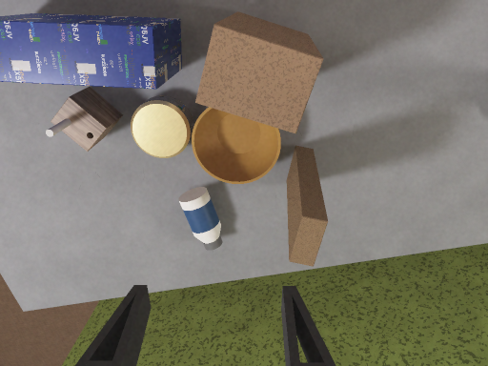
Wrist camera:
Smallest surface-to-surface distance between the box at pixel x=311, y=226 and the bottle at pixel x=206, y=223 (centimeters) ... 11.7
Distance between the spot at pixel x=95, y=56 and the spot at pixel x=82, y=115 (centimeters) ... 12.2
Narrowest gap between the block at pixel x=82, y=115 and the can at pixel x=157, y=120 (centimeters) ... 2.1
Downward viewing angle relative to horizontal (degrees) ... 64
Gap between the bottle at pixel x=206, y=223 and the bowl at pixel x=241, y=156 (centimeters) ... 3.8
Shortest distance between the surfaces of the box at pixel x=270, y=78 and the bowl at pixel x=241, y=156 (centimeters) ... 2.7
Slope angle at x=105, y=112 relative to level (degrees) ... 90
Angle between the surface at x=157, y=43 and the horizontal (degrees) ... 89
